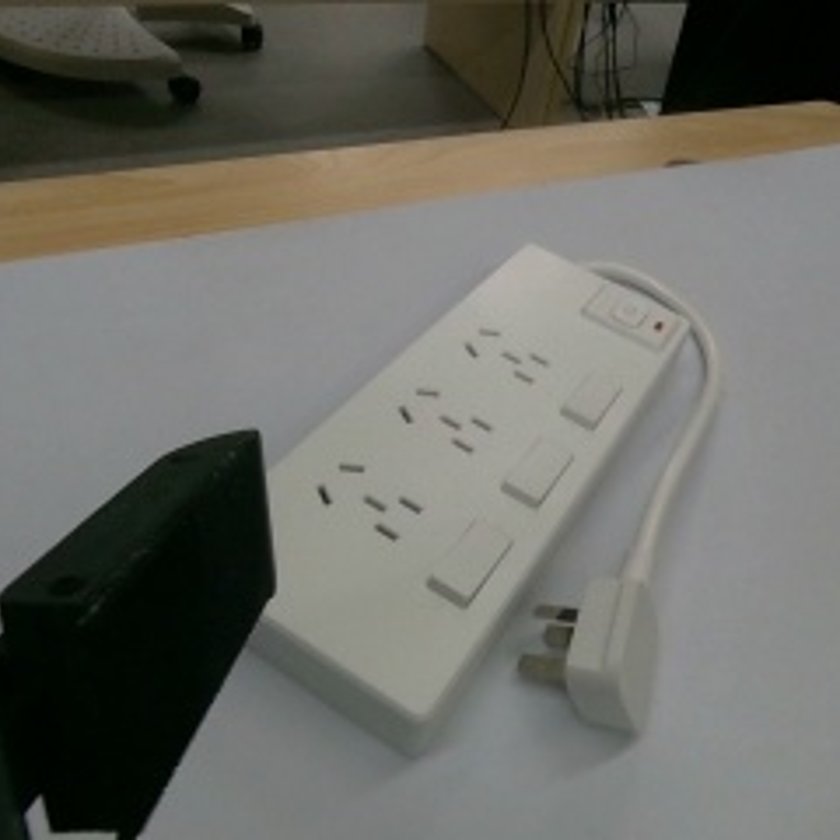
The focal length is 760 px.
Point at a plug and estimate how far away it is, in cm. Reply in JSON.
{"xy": [603, 635], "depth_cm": 21.1}
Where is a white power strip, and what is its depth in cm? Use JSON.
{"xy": [428, 488], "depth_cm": 24.6}
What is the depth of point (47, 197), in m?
0.383
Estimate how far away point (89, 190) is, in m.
0.394
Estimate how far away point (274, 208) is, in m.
0.414
